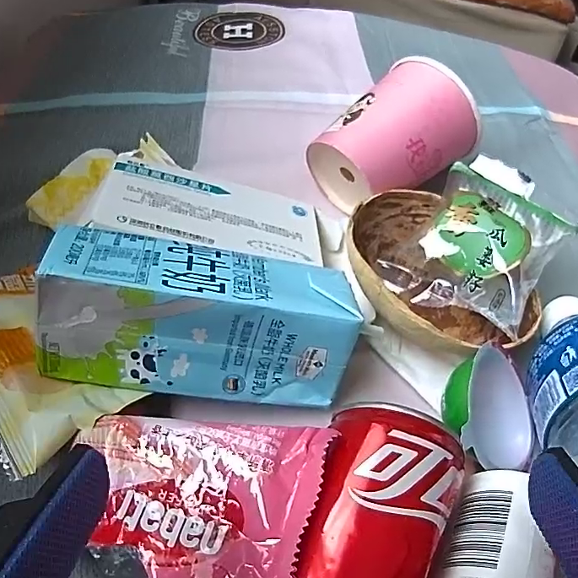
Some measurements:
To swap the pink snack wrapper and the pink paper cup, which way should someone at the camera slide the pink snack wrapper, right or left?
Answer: right
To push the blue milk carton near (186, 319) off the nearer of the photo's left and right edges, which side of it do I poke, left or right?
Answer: right
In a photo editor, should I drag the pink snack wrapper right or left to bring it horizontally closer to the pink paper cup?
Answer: right
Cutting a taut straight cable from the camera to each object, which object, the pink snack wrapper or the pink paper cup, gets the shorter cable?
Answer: the pink snack wrapper
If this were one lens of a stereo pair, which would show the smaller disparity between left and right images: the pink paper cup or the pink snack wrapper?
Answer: the pink paper cup
